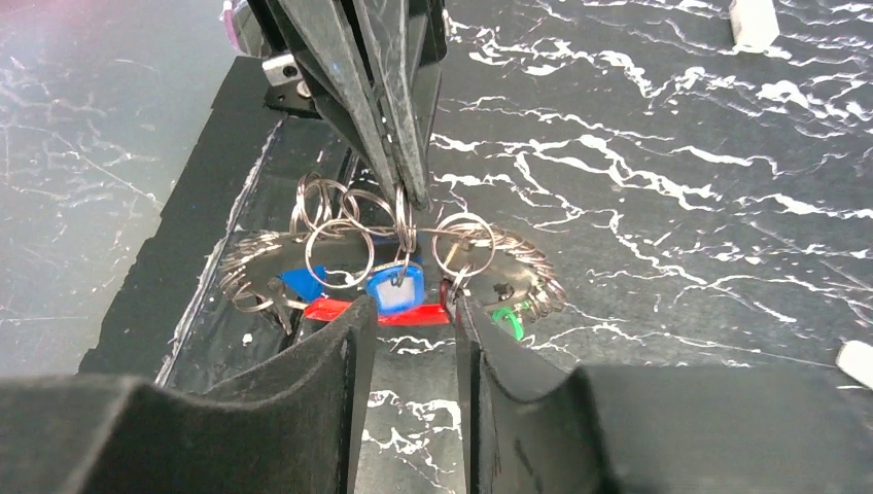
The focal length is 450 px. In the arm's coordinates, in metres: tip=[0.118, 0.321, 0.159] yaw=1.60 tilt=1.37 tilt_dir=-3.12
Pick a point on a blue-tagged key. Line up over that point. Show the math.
Blue-tagged key: pixel (398, 297)
Where the gripper would land: (414, 316)
Error right in the image ≈ -0.005 m
Error up in the image ≈ 0.005 m
Image right, in the arm's axes = (cos(yaw), sin(yaw)) = (cos(1.60), sin(1.60)) = (-0.029, 1.000)
Image up, in the arm's axes = (-sin(yaw), cos(yaw)) = (-1.000, -0.029)
Move = error right × image right + error up × image up = -0.005 × (-0.029, 1.000) + 0.005 × (-1.000, -0.029) = (-0.005, -0.005) m
New position = tip + move = (0.118, 0.321) + (-0.005, -0.005) = (0.113, 0.316) m
Length of the move = √((-0.005)² + (-0.005)²) = 0.007 m
Lined up before moving (within 0.02 m)? 0.007 < 0.02, so yes
